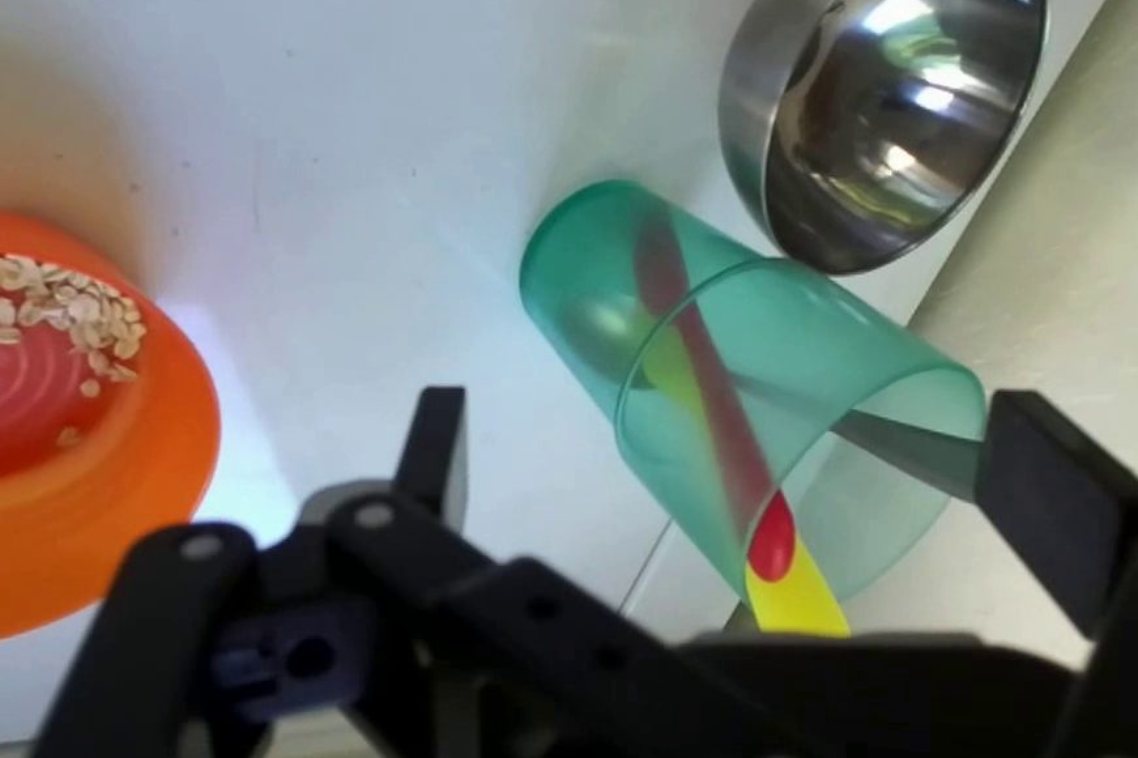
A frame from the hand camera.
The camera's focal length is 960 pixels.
End to end, the cup located at (727,356) spans about 0.154m.
From the cup located at (727,356) to the shiny steel bowl located at (890,35) it is 0.143m.
A gripper closing on the cup located at (727,356) needs an opening of about 0.080m.
